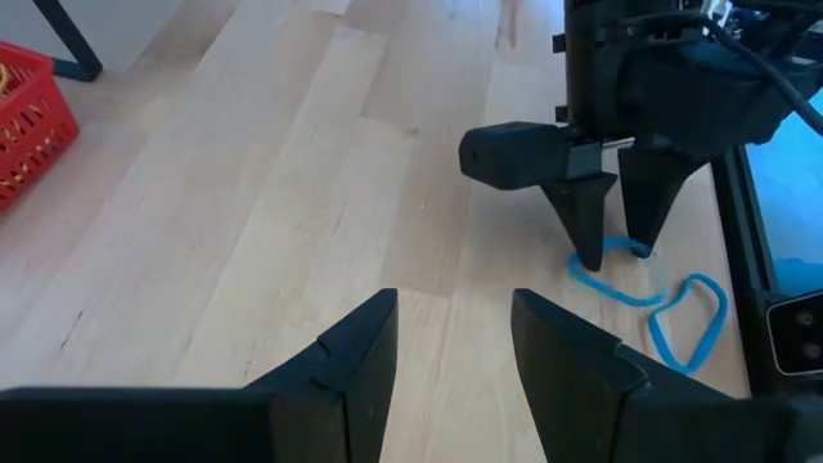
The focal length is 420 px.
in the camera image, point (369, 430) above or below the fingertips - below
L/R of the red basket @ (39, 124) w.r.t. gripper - left
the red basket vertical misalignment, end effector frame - up 1.3 in
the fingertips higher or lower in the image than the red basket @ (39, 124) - lower
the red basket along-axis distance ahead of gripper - 6.6 in
